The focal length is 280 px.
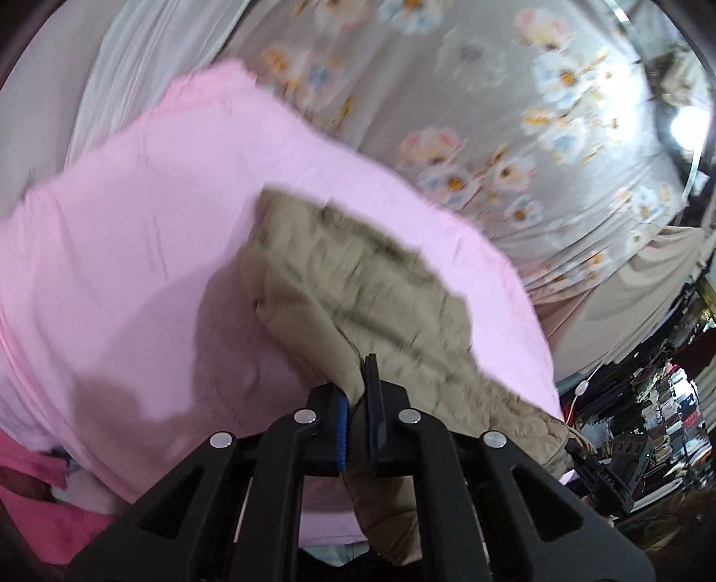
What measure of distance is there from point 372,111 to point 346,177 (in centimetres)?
24.0

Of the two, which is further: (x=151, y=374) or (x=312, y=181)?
(x=312, y=181)

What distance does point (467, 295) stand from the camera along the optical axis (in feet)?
2.529

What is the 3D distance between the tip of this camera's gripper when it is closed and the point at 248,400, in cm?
20.4

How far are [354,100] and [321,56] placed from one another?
0.177 m

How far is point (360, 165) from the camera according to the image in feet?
2.646

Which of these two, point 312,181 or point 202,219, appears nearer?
point 202,219

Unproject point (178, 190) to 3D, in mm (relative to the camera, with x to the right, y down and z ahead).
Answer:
(-302, -166, 368)

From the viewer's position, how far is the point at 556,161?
70.1cm

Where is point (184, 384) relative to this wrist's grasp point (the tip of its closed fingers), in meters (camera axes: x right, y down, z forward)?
(-0.182, 0.064, 0.104)

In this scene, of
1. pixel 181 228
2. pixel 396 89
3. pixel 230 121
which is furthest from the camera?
pixel 396 89

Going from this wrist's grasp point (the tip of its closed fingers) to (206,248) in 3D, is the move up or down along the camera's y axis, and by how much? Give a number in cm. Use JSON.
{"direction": "up", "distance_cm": 9.5}

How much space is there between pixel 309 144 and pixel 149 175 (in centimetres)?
48.1

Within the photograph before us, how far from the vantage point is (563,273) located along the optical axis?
0.999m

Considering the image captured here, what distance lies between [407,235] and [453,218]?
1.191ft

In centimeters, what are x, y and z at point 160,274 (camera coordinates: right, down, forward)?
(-24.9, -2.0, 28.2)

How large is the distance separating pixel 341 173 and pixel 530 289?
3.333 ft

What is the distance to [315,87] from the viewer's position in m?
0.652

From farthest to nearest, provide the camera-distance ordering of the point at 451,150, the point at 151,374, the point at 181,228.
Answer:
the point at 451,150 > the point at 181,228 > the point at 151,374

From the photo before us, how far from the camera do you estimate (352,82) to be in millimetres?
631

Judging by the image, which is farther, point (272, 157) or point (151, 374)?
point (272, 157)

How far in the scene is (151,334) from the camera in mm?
239

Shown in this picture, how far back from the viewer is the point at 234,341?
0.982ft

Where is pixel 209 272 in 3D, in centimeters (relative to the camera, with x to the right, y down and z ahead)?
(-20.0, -2.4, 33.2)

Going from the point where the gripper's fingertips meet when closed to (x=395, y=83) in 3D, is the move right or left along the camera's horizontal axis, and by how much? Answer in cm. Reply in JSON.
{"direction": "right", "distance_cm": 10.7}

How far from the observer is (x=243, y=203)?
449 millimetres

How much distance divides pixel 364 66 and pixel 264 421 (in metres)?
0.844
